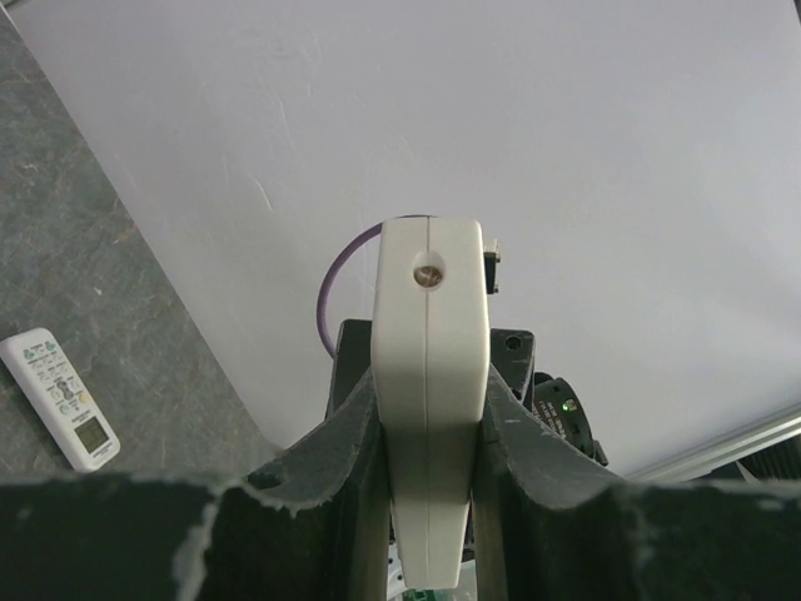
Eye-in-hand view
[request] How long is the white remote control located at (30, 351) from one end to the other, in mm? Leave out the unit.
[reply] 130
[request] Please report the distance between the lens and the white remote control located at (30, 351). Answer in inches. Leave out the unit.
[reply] 17.7
